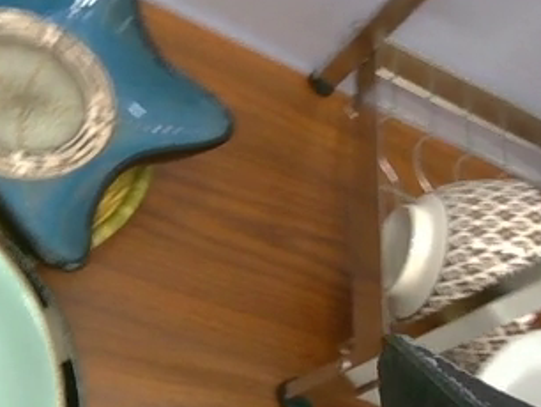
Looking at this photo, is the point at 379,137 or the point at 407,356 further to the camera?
the point at 379,137

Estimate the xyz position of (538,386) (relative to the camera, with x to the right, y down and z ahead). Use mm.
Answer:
(126, 87, 331)

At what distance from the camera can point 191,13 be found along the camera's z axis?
51.9 cm

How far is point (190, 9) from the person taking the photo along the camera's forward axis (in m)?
0.517

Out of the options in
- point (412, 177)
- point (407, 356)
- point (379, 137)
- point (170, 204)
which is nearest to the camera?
point (407, 356)

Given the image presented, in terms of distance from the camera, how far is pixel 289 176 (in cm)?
49.7

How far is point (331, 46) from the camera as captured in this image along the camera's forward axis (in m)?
0.541

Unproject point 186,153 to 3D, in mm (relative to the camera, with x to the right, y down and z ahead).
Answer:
(-46, -27, 374)

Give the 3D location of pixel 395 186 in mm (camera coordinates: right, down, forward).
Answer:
(91, -12, 519)

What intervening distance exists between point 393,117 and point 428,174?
0.054 meters

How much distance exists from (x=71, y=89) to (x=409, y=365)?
30.7 centimetres

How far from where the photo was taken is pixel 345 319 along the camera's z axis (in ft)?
1.519

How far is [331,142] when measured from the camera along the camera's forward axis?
1.760 feet

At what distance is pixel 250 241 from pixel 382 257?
0.093 m

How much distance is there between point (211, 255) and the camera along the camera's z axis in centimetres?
42.9

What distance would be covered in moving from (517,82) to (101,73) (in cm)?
34.1

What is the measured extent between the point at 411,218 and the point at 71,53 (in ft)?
0.706

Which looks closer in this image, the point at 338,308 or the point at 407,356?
the point at 407,356

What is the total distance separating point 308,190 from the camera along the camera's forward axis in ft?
1.639

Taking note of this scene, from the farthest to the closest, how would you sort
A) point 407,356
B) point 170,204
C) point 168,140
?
point 170,204
point 168,140
point 407,356

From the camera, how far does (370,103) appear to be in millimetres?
496

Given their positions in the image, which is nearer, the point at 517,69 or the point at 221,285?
the point at 221,285

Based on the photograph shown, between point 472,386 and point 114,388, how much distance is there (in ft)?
0.916
